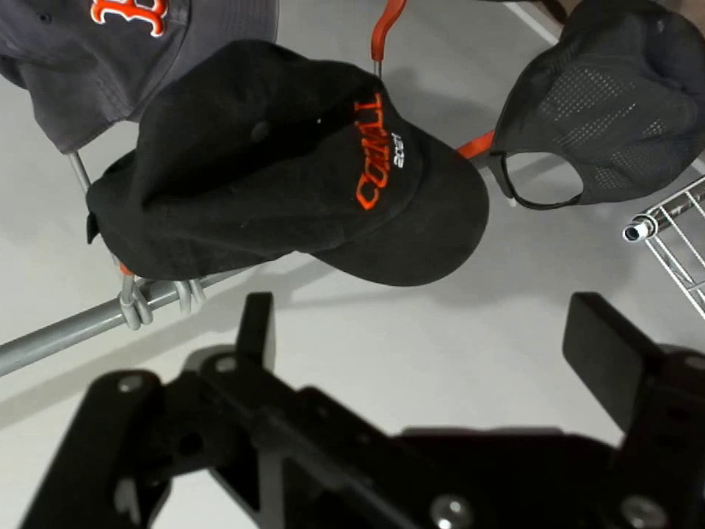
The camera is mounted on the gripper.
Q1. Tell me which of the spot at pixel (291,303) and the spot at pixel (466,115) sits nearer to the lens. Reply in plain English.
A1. Of the spot at pixel (291,303) and the spot at pixel (466,115), the shallower in depth is the spot at pixel (291,303).

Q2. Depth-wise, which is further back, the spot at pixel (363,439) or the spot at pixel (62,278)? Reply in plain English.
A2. In terms of distance to the camera, between the spot at pixel (363,439) and the spot at pixel (62,278) the larger belongs to the spot at pixel (62,278).

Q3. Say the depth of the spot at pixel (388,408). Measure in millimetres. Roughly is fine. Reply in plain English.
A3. In camera coordinates, the spot at pixel (388,408) has a depth of 752 millimetres.

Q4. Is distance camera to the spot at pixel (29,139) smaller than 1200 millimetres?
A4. yep

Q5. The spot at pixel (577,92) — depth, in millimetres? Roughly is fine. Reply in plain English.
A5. As far as I can tell, the spot at pixel (577,92) is 459 millimetres from the camera.

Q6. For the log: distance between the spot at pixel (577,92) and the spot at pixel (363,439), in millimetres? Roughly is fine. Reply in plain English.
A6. The real-world distance between the spot at pixel (577,92) and the spot at pixel (363,439) is approximately 450 millimetres.

